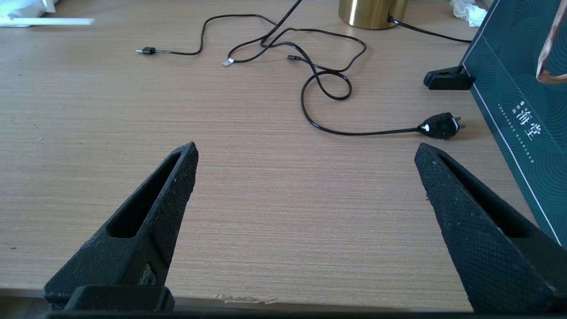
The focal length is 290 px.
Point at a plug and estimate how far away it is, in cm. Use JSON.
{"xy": [441, 126], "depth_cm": 34.0}
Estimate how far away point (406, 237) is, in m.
0.28
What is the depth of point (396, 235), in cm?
27.9
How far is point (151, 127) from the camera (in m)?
0.37
